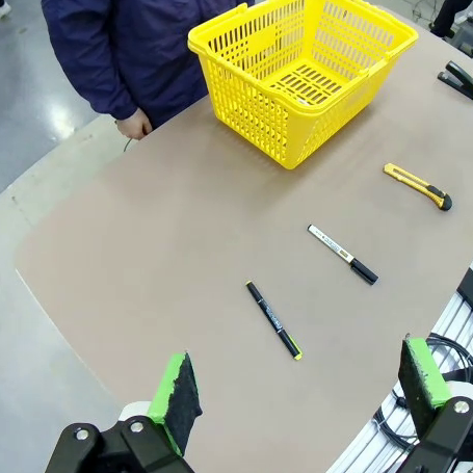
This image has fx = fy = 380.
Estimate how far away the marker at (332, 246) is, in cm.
59.8
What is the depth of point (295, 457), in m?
0.448
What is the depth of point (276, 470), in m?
0.438
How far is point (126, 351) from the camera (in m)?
0.490
